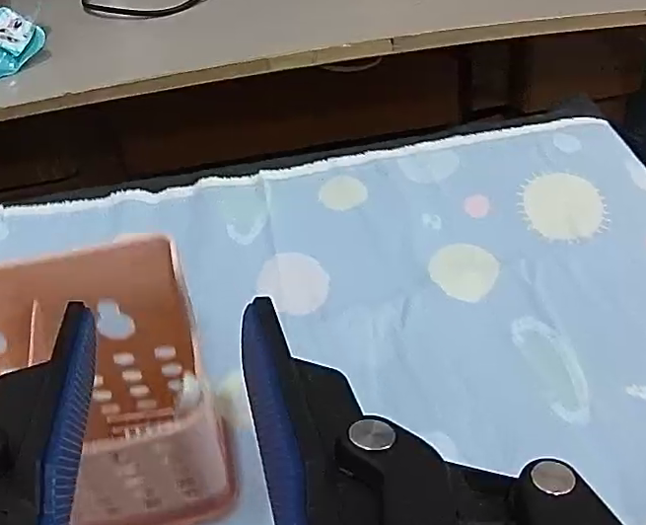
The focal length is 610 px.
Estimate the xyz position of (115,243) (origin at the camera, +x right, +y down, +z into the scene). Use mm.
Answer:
(-75, -6, 215)

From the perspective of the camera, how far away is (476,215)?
0.41 metres

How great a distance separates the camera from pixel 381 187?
16.93 inches

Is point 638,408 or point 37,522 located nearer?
point 37,522

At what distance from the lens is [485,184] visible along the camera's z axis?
1.400ft

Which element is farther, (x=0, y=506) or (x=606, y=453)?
(x=606, y=453)

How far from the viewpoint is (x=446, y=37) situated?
533mm

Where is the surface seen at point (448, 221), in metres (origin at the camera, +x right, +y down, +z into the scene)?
(0.085, -0.025, 0.405)

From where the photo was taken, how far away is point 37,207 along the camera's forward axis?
438mm

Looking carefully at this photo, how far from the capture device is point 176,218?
423 millimetres

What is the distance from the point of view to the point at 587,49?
0.68 m

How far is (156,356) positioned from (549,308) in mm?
229

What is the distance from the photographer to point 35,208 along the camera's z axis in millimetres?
436

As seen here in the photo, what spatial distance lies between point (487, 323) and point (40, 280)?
246 mm

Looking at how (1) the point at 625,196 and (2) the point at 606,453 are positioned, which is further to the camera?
(1) the point at 625,196

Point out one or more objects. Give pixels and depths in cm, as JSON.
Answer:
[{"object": "blue sun-print cloth", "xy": [506, 394], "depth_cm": 31.9}, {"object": "white spoon", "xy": [192, 390], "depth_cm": 21.7}]

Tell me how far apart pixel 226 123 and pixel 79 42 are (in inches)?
7.59

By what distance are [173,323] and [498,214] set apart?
248 mm
